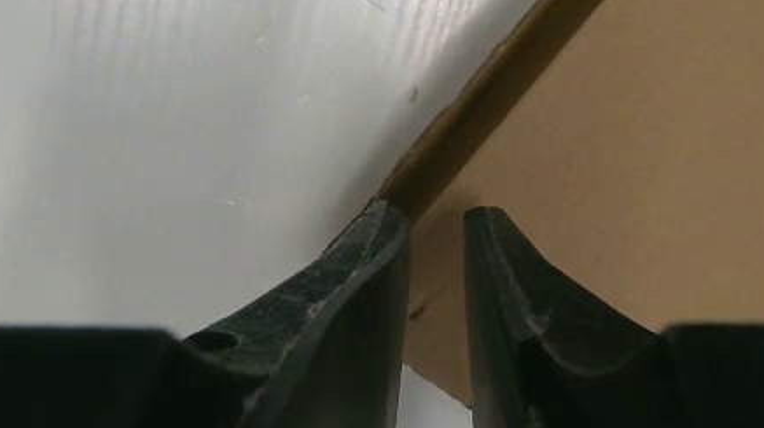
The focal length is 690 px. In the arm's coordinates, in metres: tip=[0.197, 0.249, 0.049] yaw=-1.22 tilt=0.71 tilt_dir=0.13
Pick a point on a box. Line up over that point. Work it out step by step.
Box: at (743, 119)
Spot straight below the gripper: (428, 204)
Error right in the picture ≈ 0.076 m
Error up in the picture ≈ 0.019 m
Picture right, in the arm's axes = (cos(yaw), sin(yaw)) = (cos(-1.22), sin(-1.22)) = (0.344, -0.939)
Picture up, in the arm's axes = (-sin(yaw), cos(yaw)) = (0.939, 0.344)
Move = error right · picture right + error up · picture up = 0.076 · (0.344, -0.939) + 0.019 · (0.939, 0.344) = (0.044, -0.065) m
Target = tip + move = (0.197, 0.249) + (0.044, -0.065) = (0.241, 0.184) m
Distance to move = √(0.044² + (-0.065)²) = 0.078 m
Lined up to begin with (within 0.02 m)? 0.078 ≥ 0.02, so no
